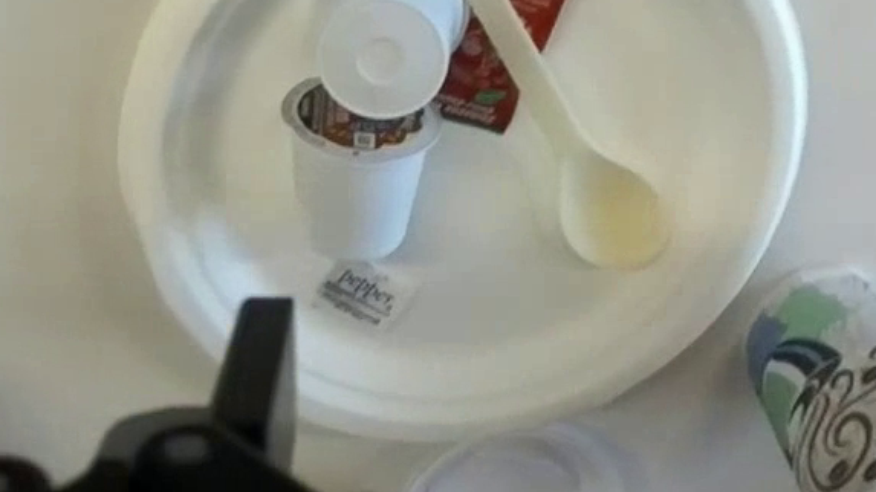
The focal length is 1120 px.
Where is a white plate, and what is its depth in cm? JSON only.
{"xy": [532, 335], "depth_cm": 41.7}
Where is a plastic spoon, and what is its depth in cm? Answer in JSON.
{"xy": [607, 197], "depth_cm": 39.1}
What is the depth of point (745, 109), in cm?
37.5
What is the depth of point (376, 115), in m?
0.323
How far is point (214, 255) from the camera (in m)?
0.387
